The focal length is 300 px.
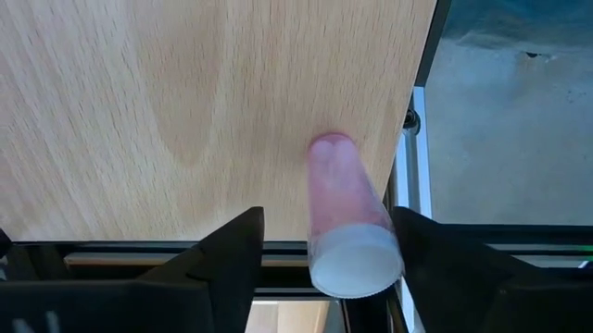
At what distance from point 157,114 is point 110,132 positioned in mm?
24

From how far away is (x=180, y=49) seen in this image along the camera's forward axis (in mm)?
106

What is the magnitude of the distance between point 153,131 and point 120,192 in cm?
4.2

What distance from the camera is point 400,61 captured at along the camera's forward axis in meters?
0.110

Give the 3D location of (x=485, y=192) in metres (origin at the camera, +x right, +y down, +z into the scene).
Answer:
(0.142, 0.018, 0.227)

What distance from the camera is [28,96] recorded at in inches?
4.53

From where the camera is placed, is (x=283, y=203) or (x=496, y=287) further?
(x=283, y=203)

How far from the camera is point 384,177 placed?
0.145 metres

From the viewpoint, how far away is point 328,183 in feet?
0.331

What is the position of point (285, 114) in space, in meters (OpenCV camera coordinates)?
(-0.006, -0.023, 0.124)

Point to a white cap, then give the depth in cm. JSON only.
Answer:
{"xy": [357, 262], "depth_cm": 8.1}

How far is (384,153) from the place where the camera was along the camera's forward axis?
13.6cm

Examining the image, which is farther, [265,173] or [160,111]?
[265,173]

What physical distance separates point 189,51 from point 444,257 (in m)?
0.104

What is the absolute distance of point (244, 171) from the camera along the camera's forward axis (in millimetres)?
141

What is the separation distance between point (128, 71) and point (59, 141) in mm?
49

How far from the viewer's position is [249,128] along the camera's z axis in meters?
0.127

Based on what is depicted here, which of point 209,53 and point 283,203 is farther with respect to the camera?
point 283,203
